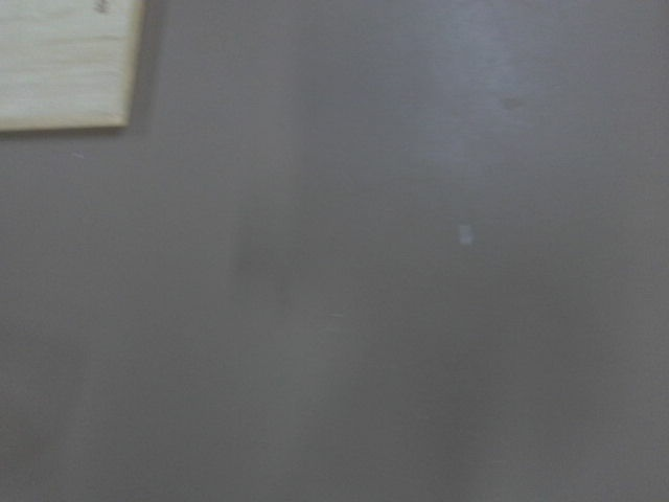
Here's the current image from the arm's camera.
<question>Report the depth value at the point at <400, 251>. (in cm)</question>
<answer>32.1 cm or so.</answer>
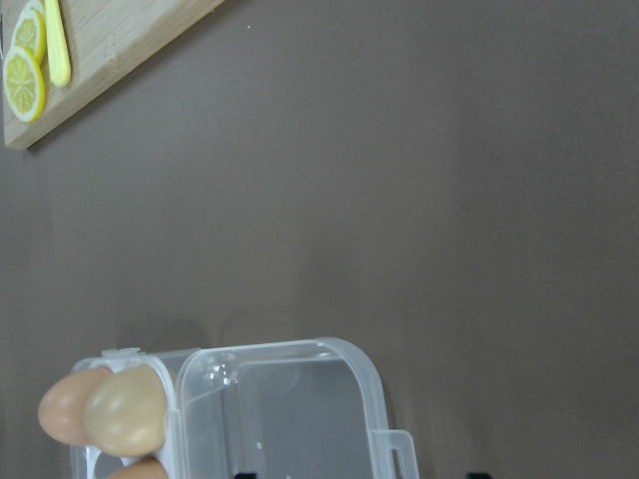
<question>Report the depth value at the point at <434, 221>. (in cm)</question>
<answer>18.2 cm or so.</answer>
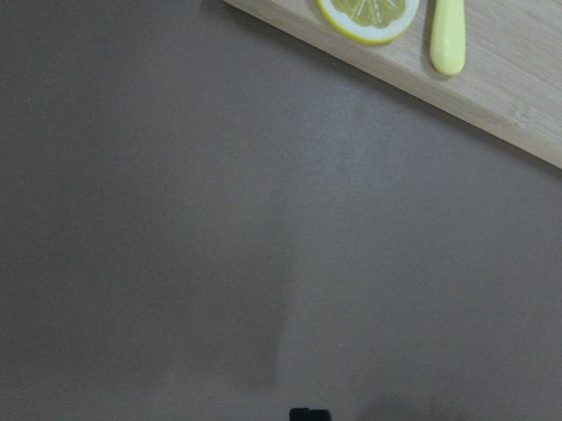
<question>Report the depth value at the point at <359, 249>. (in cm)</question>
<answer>21.4 cm or so.</answer>
